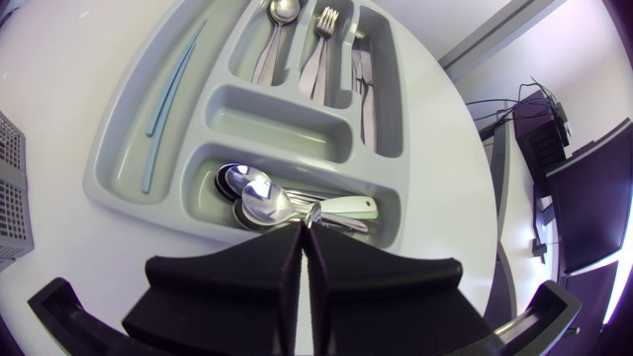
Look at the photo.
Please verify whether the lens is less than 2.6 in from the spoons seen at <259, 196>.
nope

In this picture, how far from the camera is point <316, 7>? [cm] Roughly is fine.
It's 28 cm away.

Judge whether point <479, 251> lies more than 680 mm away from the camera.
nope

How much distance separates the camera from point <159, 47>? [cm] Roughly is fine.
That's 17 cm.

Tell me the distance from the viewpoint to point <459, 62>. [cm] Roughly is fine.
About 41 cm from the camera.

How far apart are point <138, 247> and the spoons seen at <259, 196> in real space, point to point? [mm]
About 117 mm.

